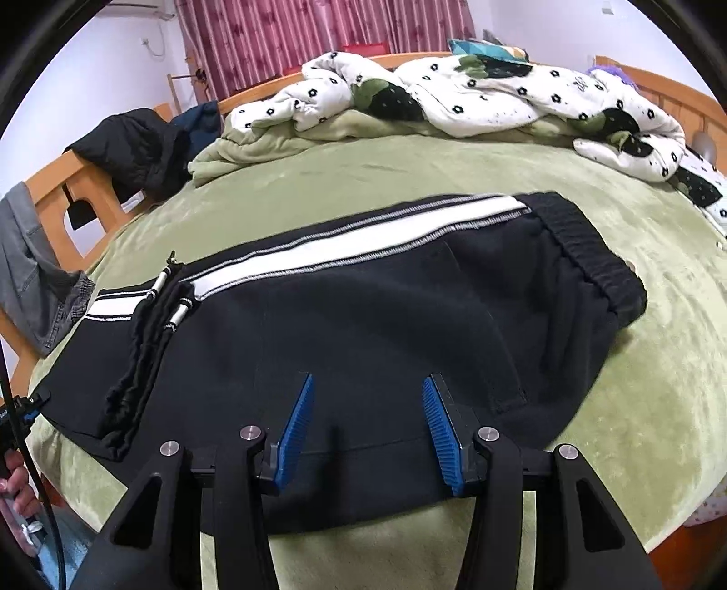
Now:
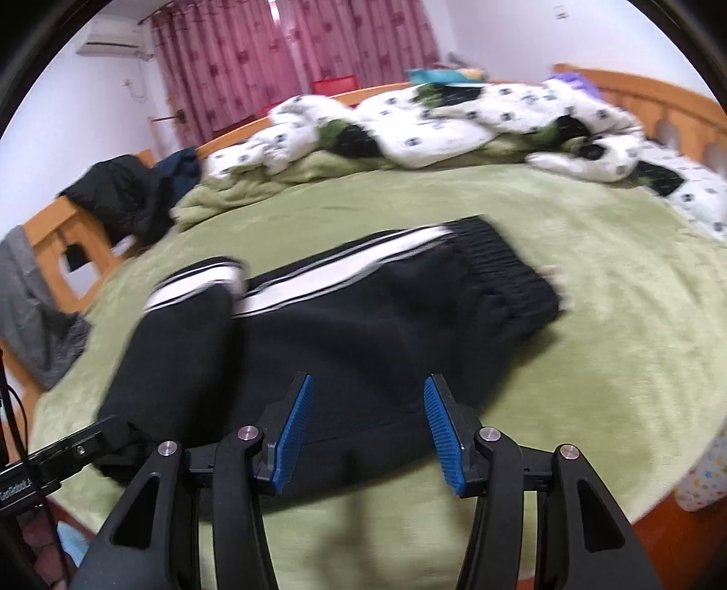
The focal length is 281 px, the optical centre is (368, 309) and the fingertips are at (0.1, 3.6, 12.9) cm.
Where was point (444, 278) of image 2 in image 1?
[530, 256]
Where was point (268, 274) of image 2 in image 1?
[301, 230]
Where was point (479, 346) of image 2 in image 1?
[581, 340]
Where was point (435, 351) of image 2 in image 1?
[525, 340]
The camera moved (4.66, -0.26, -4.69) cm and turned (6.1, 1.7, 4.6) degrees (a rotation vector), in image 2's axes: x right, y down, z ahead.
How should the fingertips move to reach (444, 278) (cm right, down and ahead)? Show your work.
In image 1: (530, 256)
Lens distortion: too large to triangulate
Depth: about 23.5 cm
Right of the camera = (x - centre x) * depth / focal length = (444 - 368) * 23.5 / 281 = 6.4 cm
Down from the camera = (y - centre y) * depth / focal length = (278 - 309) * 23.5 / 281 = -2.6 cm
Offset = (right, down, depth) - fingertips = (6.4, -2.6, 23.5) - (0.1, 3.6, 12.9) = (6.3, -6.2, 10.6) cm
Between the fingers? no
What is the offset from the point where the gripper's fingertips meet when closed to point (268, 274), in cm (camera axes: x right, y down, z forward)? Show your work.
In image 1: (301, 230)
Lens distortion: too large to triangulate
Depth: about 33.3 cm
Right of the camera: about -12.5 cm
Down from the camera: about -4.3 cm
Offset = (right, down, depth) - fingertips = (-12.5, -4.3, 33.3) - (0.1, 3.6, 12.9) = (-12.6, -7.9, 20.4) cm
Between the fingers? no
